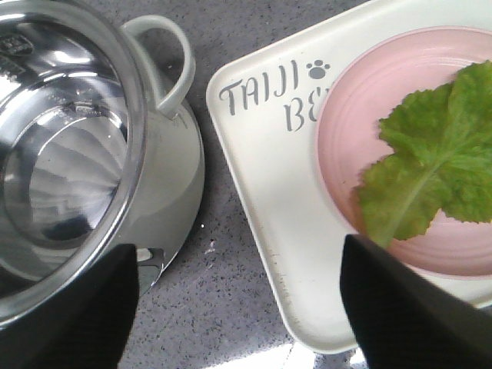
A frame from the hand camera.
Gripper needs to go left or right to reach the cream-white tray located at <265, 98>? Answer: right
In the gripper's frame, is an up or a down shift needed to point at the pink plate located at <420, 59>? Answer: up
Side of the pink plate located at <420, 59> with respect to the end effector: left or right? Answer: right
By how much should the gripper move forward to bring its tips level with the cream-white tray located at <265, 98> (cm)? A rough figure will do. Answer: around 25 centimeters
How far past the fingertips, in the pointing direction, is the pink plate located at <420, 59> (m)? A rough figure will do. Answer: around 0.24 meters
